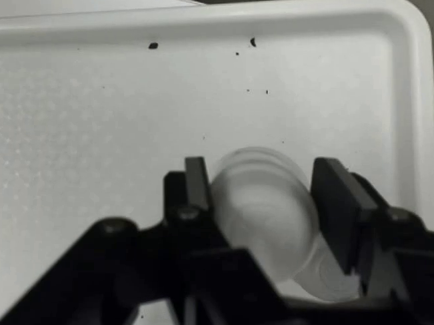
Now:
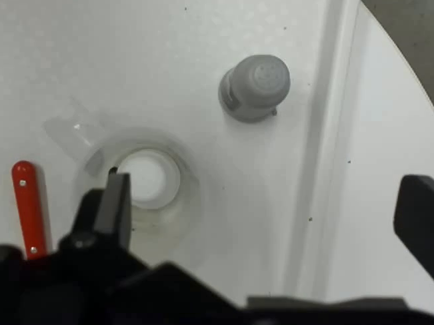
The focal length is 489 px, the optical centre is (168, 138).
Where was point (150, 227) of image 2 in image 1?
out of view
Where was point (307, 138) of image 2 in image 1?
hidden
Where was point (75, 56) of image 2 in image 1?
hidden
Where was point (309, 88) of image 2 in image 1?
hidden
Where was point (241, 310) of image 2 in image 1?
on the gripper
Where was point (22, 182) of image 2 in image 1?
out of view
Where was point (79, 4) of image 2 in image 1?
[105, 182]
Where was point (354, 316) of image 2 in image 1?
on the gripper
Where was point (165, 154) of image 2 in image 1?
out of view
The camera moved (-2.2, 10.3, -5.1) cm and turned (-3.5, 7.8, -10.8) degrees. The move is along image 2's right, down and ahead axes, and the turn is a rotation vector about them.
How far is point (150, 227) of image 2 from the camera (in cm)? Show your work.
In image 1: out of view, so can't triangulate
Depth by eye ~ 37.3 cm
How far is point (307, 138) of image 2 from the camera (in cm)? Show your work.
In image 1: hidden, so can't triangulate
Depth by eye ~ 37.6 cm
